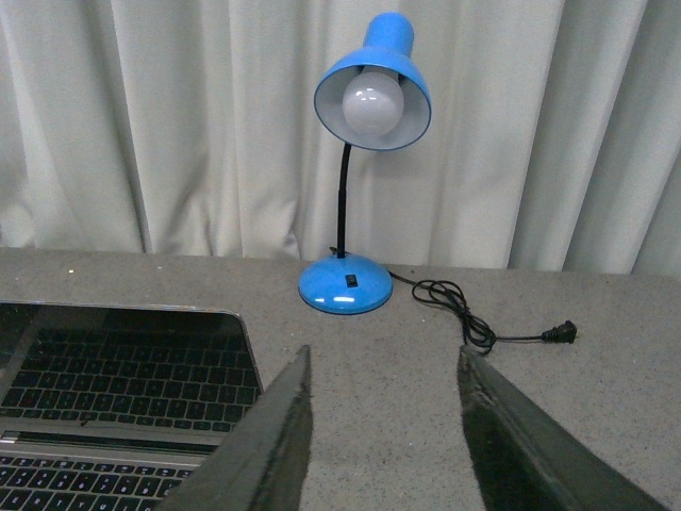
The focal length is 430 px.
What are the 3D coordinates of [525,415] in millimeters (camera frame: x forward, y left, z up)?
(75, -33, -28)

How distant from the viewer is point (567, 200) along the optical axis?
0.618 metres

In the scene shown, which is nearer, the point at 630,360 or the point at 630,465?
the point at 630,465

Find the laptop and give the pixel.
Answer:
(129, 384)

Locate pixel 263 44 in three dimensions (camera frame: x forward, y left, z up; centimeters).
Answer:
(52.2, 9.7, 26.8)

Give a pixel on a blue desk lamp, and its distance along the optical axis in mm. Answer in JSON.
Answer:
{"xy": [346, 289], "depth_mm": 578}

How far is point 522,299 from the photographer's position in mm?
601

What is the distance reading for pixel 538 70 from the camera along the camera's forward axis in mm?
525

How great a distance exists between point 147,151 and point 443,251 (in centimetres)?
47.3

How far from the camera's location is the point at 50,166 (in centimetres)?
63.0

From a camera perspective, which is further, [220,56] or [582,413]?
[220,56]

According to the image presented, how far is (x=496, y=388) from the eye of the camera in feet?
0.269

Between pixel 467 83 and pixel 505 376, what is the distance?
378 mm

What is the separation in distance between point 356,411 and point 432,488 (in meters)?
0.103

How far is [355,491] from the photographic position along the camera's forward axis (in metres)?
0.360

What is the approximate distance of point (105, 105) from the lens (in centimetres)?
59.5

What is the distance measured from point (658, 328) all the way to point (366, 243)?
0.410 meters

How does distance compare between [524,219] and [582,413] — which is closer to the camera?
[582,413]

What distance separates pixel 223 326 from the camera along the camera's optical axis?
0.771 ft
